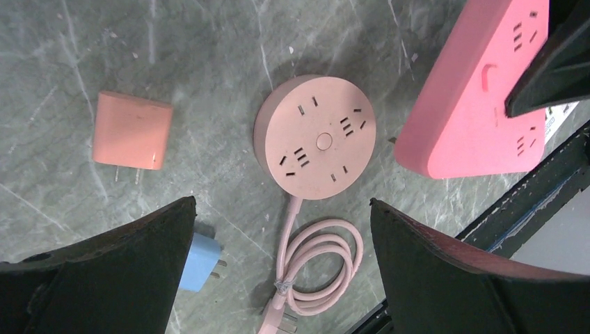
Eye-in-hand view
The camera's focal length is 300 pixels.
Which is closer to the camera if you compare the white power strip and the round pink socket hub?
the round pink socket hub

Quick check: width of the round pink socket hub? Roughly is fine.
10 cm

